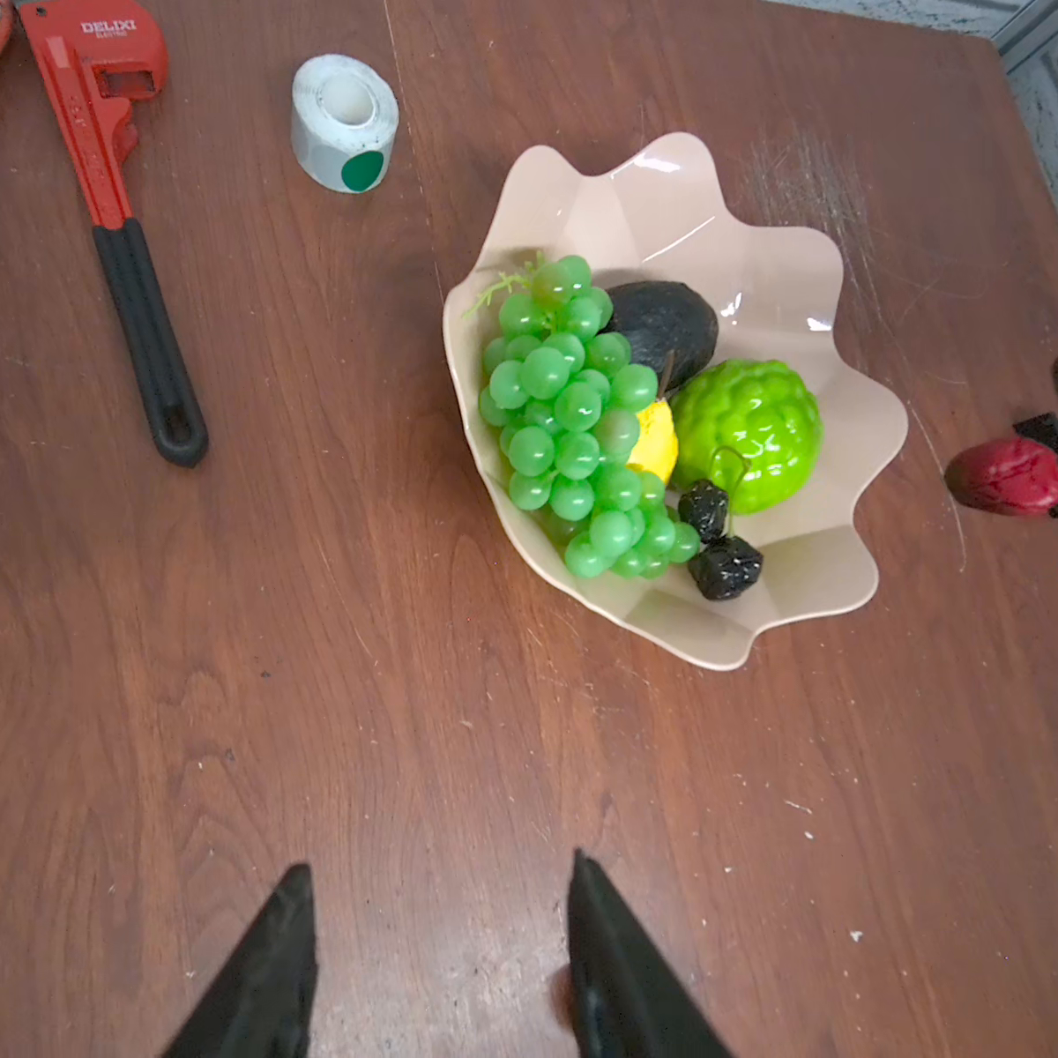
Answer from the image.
Width across the white tape roll at <346, 115>, please. I need it in centimeters. Use a full sentence.
=> In reality, the white tape roll at <346, 115> is 5.4 cm wide.
Give me the range from the camera to the bowl at <645, 218>. I need it in centimeters. Use a full sentence.
=> Seen from the camera, the bowl at <645, 218> lies at a depth of 33.3 cm.
depth of the dark avocado at <668, 324>
I need it in centimeters. Use a full sentence.
=> From the lens, the dark avocado at <668, 324> is about 29.7 cm away.
Give me the depth of the lemon at <657, 446>. I need it in centimeters. Use a full sentence.
=> The distance between the camera and the lemon at <657, 446> comes out to 28.4 cm.
